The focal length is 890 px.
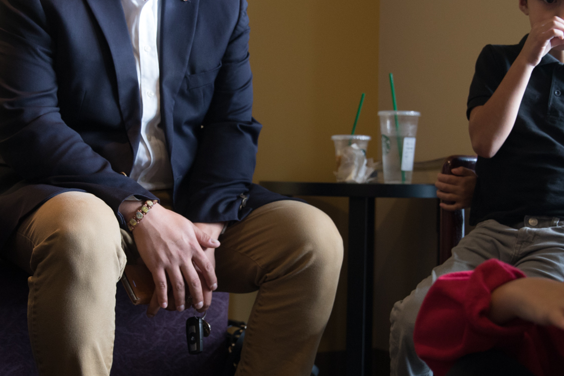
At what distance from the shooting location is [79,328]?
1.34m

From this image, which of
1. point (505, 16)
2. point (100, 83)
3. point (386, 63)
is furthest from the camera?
point (386, 63)

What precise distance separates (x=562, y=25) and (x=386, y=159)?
886 mm

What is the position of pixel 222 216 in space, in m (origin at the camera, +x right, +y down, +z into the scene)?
(-0.11, 0.05, 1.62)

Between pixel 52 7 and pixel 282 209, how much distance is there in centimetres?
55

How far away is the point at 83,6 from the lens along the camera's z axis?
1618mm

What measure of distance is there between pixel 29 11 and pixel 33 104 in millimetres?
175

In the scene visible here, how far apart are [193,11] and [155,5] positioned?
7 cm

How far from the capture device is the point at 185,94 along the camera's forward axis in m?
1.71

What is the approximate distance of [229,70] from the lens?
5.84 ft

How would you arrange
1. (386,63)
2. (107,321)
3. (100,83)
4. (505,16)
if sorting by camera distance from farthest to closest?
1. (386,63)
2. (505,16)
3. (100,83)
4. (107,321)

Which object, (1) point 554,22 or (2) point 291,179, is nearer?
(1) point 554,22

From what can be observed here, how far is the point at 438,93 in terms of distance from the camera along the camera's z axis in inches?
99.2

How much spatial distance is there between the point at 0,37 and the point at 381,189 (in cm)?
89

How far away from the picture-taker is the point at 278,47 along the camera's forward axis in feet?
8.46

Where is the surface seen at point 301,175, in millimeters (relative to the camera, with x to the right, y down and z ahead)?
(56, -37, 2633)

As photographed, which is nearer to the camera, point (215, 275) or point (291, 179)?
point (215, 275)

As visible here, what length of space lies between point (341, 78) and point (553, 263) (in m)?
1.32

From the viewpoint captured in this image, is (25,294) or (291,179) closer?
(25,294)

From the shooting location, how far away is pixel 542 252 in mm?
1521

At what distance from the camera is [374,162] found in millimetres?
2419

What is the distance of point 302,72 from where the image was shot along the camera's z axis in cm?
262

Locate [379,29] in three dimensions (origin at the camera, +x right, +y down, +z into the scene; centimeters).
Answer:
(30, -48, 276)
